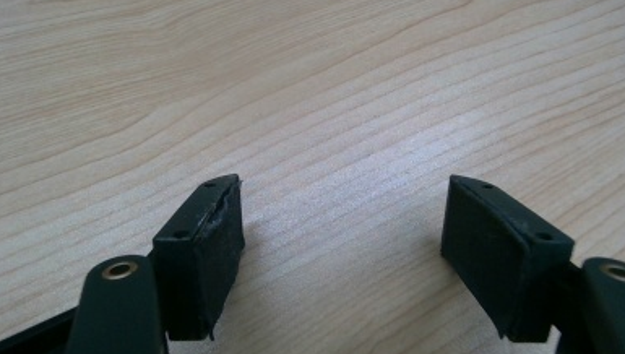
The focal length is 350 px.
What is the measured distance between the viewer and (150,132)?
0.129 meters

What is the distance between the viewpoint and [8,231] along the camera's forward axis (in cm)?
10.9

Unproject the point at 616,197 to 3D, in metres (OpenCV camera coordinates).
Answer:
(0.100, 0.007, 0.117)

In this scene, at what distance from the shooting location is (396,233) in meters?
0.110

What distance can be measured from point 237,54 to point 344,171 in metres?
0.072

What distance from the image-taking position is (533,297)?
0.200 ft

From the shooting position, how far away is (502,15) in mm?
164

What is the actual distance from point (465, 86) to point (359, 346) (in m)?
0.106

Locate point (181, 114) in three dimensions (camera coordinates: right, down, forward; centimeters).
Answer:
(-5.0, -2.4, 13.3)

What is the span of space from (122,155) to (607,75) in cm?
19.2

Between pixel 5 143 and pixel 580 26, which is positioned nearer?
pixel 5 143

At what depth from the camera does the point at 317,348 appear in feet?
0.305

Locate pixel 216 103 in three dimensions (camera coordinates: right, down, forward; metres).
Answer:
(-0.037, -0.029, 0.136)

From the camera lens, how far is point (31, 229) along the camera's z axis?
0.109 metres

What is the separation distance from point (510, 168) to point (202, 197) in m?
0.103

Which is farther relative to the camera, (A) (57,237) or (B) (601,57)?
(B) (601,57)

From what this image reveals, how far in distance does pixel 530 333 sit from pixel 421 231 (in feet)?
0.157

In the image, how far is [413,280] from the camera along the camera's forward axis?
0.102 m

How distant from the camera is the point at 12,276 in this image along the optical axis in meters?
0.101

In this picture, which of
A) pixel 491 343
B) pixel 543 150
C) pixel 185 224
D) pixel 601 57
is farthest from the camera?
pixel 601 57

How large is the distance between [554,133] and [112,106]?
6.57 inches

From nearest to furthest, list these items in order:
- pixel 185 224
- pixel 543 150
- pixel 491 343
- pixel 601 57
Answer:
pixel 185 224
pixel 491 343
pixel 543 150
pixel 601 57

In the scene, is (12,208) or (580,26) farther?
(580,26)
